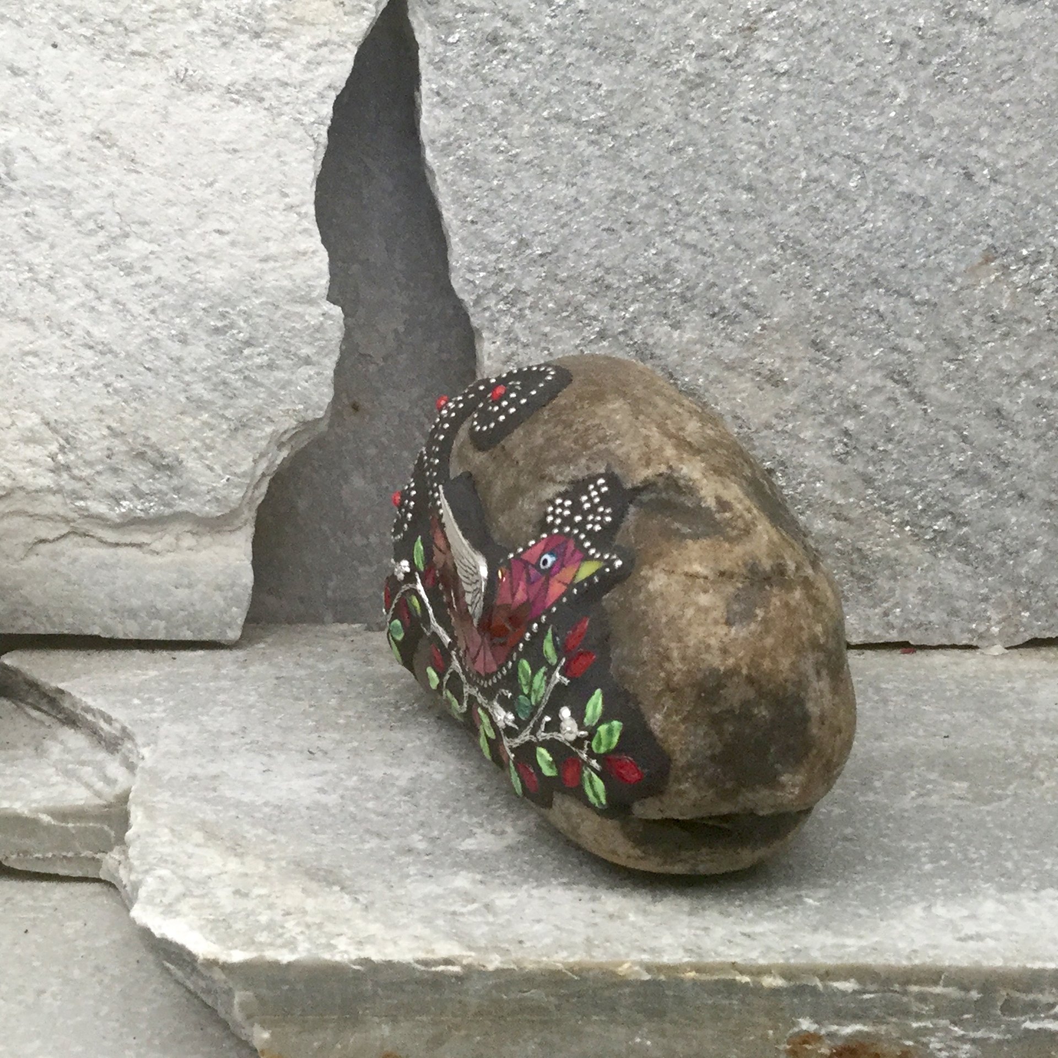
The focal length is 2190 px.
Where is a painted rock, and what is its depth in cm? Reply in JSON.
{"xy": [622, 615], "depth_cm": 51.7}
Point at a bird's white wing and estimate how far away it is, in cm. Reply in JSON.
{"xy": [465, 561], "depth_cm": 56.1}
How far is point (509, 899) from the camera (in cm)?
52.5
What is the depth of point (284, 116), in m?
0.66
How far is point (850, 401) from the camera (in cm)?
67.4
